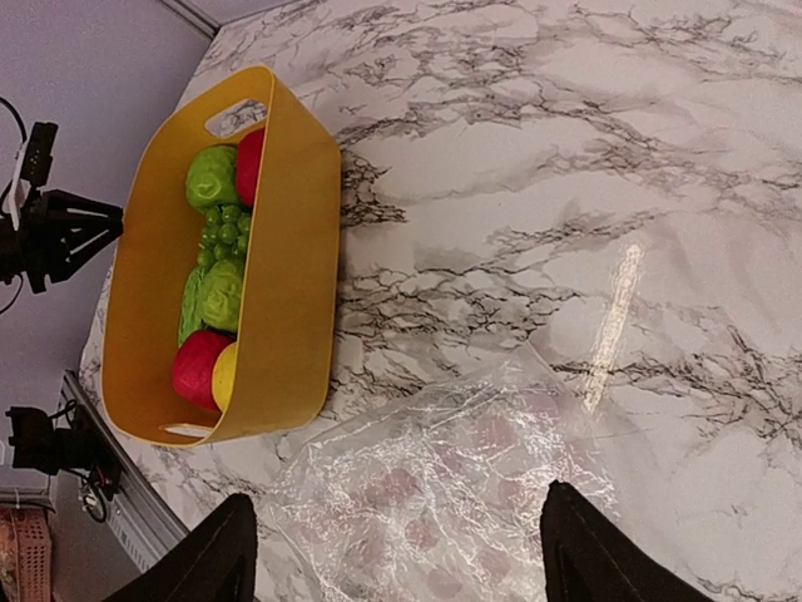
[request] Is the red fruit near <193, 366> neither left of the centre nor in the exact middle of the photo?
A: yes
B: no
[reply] B
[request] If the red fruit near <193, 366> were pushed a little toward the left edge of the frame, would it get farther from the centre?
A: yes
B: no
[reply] A
